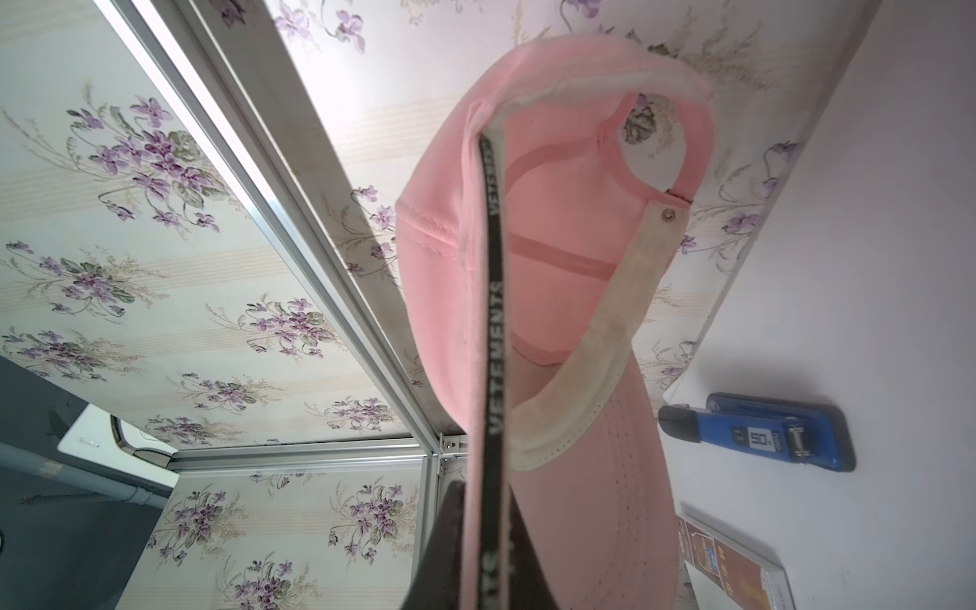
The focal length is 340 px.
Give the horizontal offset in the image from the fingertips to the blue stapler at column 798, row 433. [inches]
right 7.8

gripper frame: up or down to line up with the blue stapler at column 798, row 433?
down

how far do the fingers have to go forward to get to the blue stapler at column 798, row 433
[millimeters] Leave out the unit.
94

